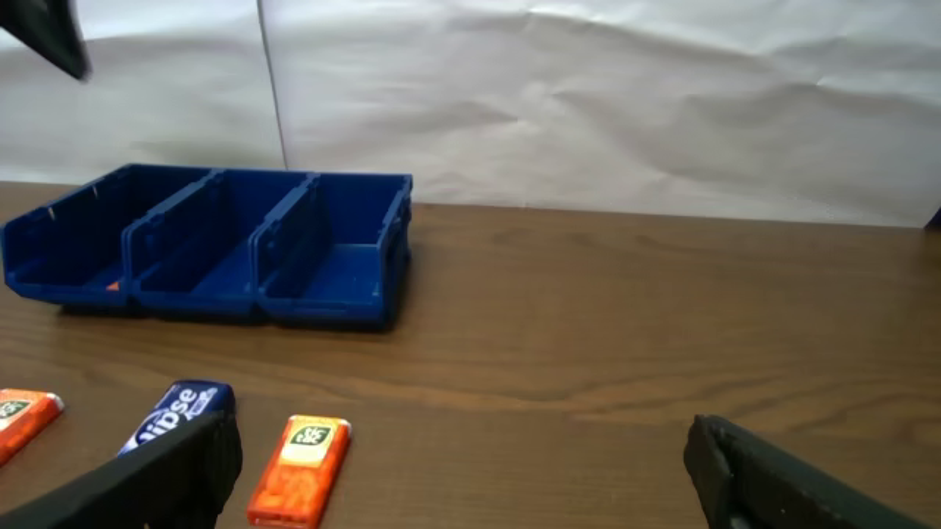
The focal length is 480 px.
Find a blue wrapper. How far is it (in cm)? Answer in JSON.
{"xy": [194, 397], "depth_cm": 29.3}
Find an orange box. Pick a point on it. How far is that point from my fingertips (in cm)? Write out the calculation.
Where the fingertips would meet: at (469, 417), depth ~ 9.9 cm
Orange box: at (291, 492), depth ~ 25.1 cm
Forward = object depth - fingertip depth = 25.1 - 9.9 = 15.2 cm
Right of the fingertips ~ -9.2 cm
Down from the fingertips ~ 8.7 cm
Total distance = sqrt(forward**2 + right**2 + down**2) = sqrt(15.2**2 + (-9.2)**2 + 8.7**2) = 19.8 cm
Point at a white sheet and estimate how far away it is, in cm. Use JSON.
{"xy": [171, 105], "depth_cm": 57.8}
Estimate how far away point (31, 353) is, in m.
0.361
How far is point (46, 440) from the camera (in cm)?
29.4
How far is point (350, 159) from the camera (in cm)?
59.0
